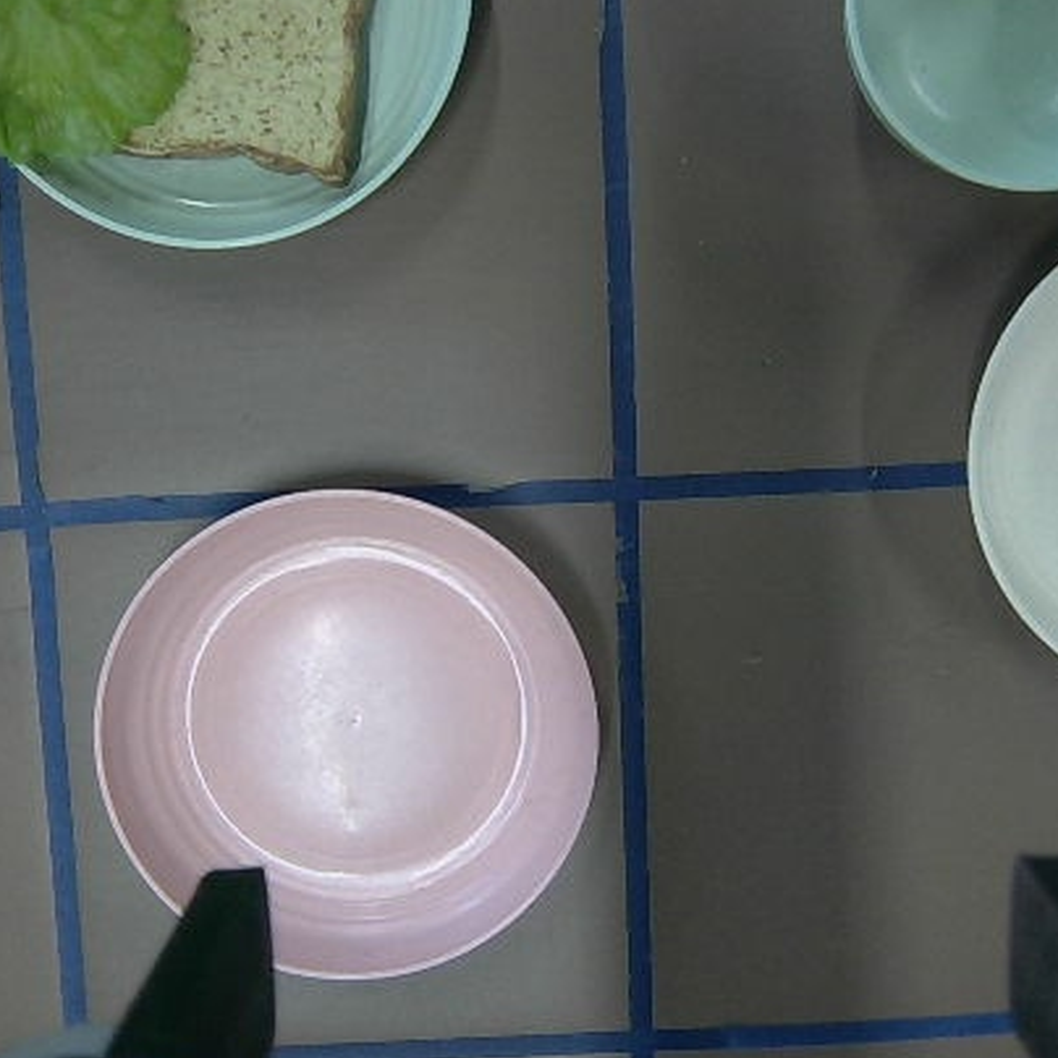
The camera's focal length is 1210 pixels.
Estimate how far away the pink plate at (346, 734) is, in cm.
49.3
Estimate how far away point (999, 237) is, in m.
0.491
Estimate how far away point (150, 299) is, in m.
0.492
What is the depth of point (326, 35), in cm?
46.0
